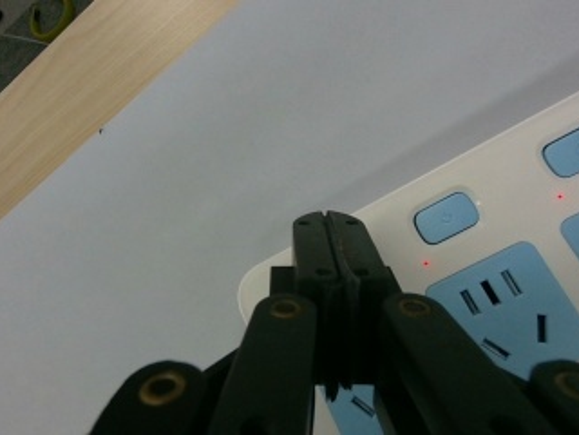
The spot at column 473, row 167 and the spot at column 474, row 102: distance? (in centimetres) Answer in a sentence.
=> The distance is about 4.6 cm.
Can you see the wooden strip?
=> yes
Can you see whether the spot at column 24, row 187 or the spot at column 561, row 77 is farther from the camera? Answer in a sentence.
=> The more distant is the spot at column 24, row 187.
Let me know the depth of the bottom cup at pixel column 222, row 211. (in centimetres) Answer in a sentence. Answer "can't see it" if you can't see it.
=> can't see it
